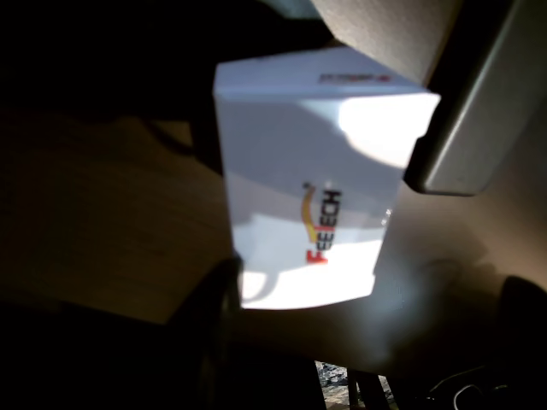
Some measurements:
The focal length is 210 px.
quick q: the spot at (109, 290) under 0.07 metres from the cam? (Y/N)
N

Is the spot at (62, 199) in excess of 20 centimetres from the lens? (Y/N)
N

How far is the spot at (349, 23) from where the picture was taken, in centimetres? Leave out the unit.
8.7

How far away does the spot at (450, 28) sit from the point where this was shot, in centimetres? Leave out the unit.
8.6

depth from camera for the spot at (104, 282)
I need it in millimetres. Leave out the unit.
153

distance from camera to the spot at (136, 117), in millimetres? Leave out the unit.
106

